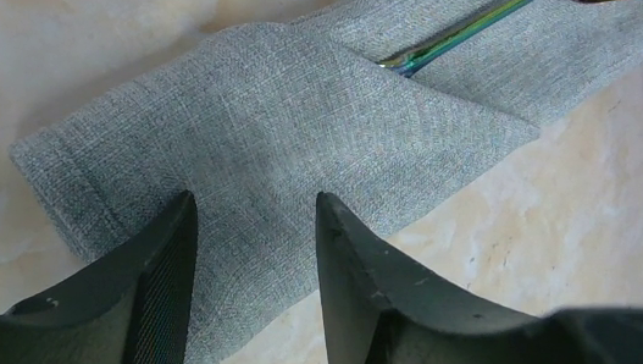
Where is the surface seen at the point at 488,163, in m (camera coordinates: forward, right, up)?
(0.202, 0.060, 0.007)

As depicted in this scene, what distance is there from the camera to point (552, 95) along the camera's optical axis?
8.94 inches

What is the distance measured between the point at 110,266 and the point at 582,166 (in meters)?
0.265

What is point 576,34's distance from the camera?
0.767ft

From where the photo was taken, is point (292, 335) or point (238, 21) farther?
point (292, 335)

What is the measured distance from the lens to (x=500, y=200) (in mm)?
254

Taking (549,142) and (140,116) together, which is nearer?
(140,116)

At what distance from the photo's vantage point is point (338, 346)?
10.8 cm

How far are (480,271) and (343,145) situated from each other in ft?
0.414

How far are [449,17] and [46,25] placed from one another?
0.420 feet

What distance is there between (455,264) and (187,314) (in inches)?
5.82

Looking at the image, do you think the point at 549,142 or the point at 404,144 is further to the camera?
the point at 549,142

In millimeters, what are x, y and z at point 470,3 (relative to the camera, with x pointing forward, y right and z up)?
(186, 51, 62)

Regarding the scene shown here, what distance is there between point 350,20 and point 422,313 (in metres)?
0.108

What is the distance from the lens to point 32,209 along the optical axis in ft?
0.435

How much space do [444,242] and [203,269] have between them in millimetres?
126

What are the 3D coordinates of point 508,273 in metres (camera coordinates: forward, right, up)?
(0.267, 0.087, -0.042)

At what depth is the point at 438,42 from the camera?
18.2 cm

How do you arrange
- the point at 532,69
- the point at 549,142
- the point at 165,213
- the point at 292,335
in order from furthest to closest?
the point at 549,142
the point at 532,69
the point at 292,335
the point at 165,213

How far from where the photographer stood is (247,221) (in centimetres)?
14.7

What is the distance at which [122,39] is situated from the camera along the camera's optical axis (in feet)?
0.454

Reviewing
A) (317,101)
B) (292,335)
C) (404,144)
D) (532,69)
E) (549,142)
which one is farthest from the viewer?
(549,142)

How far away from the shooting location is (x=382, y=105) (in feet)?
0.529
